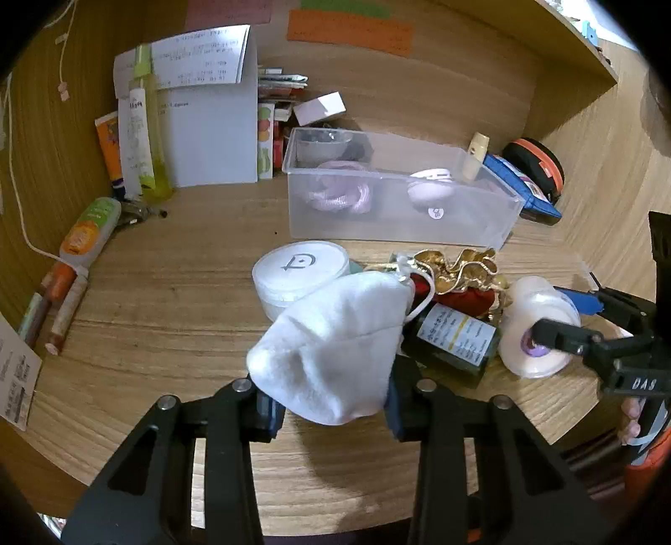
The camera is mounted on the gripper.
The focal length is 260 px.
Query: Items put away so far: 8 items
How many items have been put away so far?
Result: 8 items
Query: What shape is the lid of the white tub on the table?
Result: Round
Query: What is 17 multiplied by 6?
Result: 102
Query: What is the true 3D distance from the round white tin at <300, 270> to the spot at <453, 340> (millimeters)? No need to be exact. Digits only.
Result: 101
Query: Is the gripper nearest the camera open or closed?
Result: Open, around the white cloth
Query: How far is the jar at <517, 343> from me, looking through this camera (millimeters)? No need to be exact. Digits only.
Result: 132
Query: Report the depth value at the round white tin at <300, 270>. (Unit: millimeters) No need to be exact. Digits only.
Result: 158
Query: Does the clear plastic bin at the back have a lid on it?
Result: No, the clear bin is open at the top.
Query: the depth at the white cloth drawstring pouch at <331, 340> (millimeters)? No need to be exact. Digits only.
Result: 82
